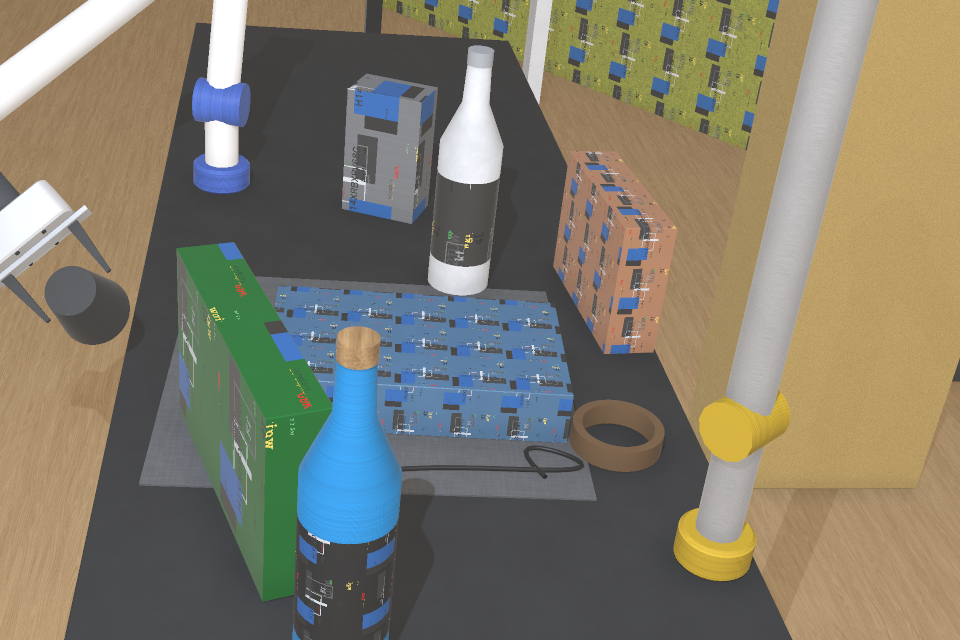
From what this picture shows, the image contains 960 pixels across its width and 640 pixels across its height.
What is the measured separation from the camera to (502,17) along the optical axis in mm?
5117

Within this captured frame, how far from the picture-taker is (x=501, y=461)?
4.154ft

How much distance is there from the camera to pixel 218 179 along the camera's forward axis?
5.689ft

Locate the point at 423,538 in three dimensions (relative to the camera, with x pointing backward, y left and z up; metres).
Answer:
(-1.154, 0.052, -0.200)

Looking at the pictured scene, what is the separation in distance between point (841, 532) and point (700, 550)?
63.10 inches

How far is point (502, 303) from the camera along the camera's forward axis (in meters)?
1.429

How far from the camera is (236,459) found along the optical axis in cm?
107.8

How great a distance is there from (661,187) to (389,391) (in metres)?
2.981

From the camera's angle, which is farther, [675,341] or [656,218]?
[675,341]

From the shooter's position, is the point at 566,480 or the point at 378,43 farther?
the point at 378,43

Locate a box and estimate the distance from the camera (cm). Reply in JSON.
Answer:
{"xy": [444, 360], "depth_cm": 130.9}

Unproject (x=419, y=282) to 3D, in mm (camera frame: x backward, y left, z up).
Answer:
(-1583, 76, 47)

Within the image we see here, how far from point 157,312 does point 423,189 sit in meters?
0.446

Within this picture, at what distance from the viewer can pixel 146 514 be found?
114.5 centimetres

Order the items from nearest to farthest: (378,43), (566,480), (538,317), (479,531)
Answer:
(479,531)
(566,480)
(538,317)
(378,43)

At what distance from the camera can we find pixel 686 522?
1156 mm

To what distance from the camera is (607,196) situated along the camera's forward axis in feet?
4.805

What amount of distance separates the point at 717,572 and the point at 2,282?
0.768 meters
